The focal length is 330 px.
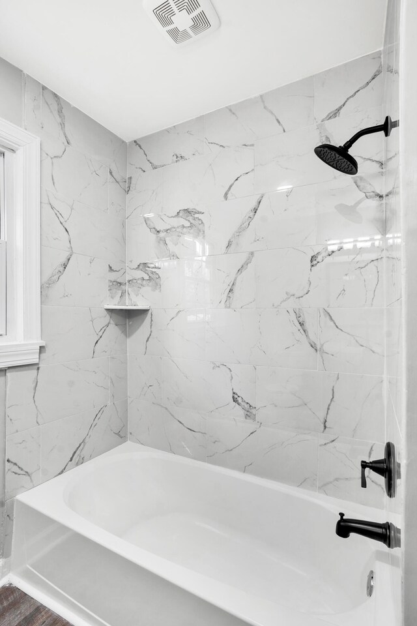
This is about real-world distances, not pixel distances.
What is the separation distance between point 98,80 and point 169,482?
226 centimetres

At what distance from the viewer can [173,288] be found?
2.07 meters

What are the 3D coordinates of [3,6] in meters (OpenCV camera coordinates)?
(-0.79, -1.18, 1.29)

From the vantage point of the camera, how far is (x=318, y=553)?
1513 millimetres

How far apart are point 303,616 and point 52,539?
3.55 ft

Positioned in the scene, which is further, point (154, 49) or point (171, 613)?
point (154, 49)

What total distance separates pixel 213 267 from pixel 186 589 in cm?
143

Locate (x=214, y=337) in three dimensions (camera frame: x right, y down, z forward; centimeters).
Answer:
(4, 14, 192)

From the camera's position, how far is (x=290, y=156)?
1.69 meters

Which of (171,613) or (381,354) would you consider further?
(381,354)

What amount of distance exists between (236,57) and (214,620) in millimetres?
2177

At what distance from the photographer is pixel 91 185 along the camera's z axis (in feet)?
6.63

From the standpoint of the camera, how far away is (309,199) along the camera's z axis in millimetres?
1639

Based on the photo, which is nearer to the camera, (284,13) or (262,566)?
(284,13)

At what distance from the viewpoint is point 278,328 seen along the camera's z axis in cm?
172

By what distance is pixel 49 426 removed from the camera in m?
1.76

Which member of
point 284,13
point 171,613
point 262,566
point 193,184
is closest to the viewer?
point 171,613

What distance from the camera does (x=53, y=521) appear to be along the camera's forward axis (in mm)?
1446

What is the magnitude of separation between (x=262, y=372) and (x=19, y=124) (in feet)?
5.68

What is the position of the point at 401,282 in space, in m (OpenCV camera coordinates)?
(0.33, -0.05, 0.57)

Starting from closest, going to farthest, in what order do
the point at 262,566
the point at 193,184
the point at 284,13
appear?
the point at 284,13, the point at 262,566, the point at 193,184

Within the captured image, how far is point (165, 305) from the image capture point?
6.92 ft

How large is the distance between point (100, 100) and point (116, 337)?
1.39 meters
